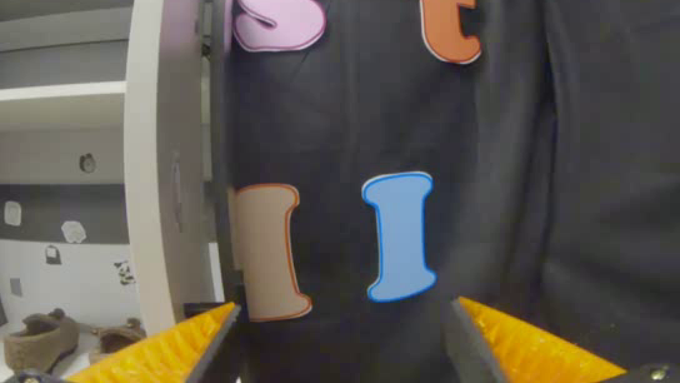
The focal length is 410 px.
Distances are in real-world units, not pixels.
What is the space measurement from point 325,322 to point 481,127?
551 mm

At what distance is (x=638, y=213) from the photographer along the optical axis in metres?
0.605

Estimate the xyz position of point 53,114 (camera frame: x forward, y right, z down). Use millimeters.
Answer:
(454, -409, -108)

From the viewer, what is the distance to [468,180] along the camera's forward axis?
2.607 feet

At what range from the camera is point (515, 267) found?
82.0cm

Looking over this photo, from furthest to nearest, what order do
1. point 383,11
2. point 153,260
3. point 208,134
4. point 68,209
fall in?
point 383,11
point 68,209
point 208,134
point 153,260

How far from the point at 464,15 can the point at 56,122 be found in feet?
2.761

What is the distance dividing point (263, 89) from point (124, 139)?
58.4cm

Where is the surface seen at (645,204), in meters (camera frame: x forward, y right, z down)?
(0.589, 0.565, 0.050)

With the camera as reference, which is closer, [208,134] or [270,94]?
[208,134]

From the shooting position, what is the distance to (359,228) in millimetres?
757

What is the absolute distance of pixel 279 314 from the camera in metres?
0.731

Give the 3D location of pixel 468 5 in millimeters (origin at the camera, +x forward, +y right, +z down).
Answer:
(770, 290, -462)

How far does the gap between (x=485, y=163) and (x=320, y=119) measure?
355 millimetres

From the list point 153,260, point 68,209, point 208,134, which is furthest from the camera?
point 68,209

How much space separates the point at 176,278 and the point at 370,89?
0.637 m

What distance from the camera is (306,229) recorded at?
2.412ft

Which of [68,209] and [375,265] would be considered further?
[375,265]

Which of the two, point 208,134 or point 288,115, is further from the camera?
point 288,115

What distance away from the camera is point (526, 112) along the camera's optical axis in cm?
77.3

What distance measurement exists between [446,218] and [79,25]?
2.575 feet

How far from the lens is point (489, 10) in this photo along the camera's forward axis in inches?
30.61

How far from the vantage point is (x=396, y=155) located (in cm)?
76.0
